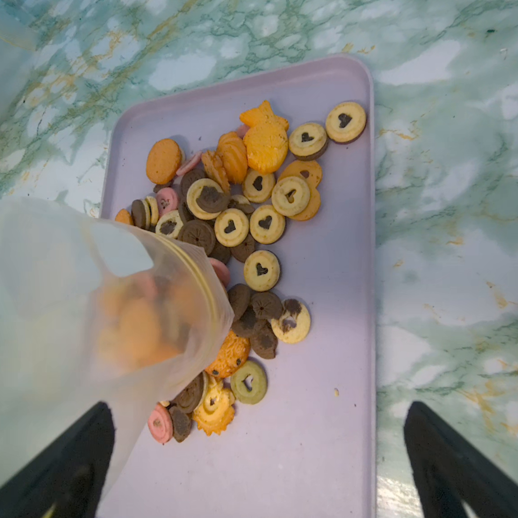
In the gripper's forward direction, the gap from the tips to the cookies seen at (250, 208) measures 18 centimeters.
